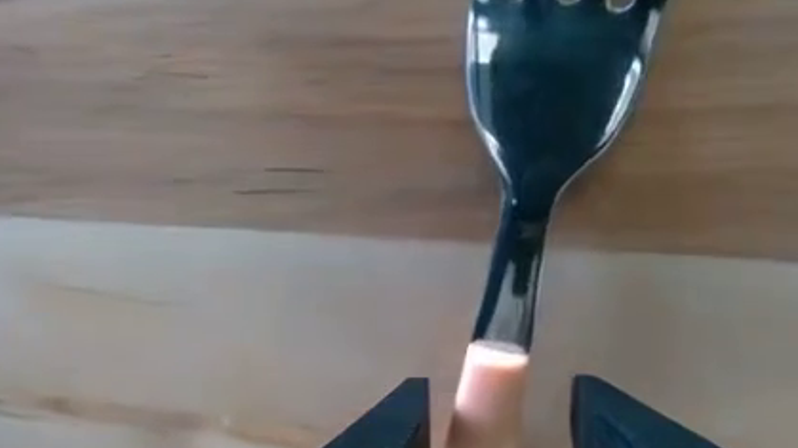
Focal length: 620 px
[request] The fork at <518, 237> relative to the end effector axis, up/down, as seen from the wrist camera?
(a) down by 0.031 m
(b) up by 0.031 m
[reply] b
